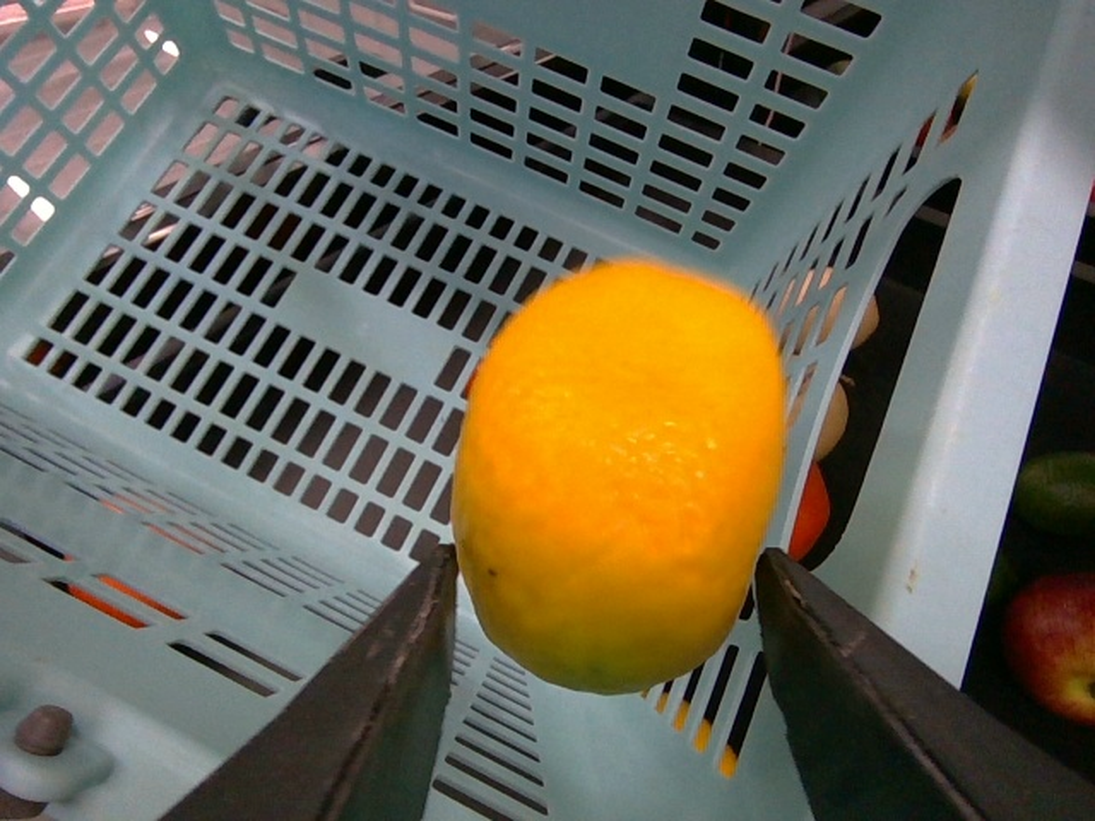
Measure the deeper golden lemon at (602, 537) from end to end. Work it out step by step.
True span ≈ 6.8 cm
Edge pixels: (569, 687), (662, 266)
Apparent span = √((662 - 569)² + (687 - 266)²) = 431 px
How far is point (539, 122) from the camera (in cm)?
31.6
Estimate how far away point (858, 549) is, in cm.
13.0
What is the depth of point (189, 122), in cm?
35.5
